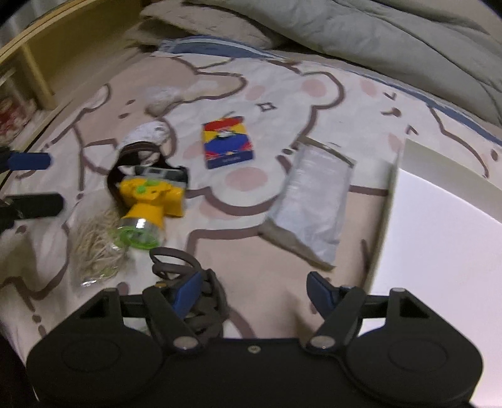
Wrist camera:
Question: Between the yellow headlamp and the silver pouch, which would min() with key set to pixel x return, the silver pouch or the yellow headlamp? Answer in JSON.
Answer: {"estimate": "the yellow headlamp"}

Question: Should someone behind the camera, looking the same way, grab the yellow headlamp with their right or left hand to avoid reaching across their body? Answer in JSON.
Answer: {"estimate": "left"}

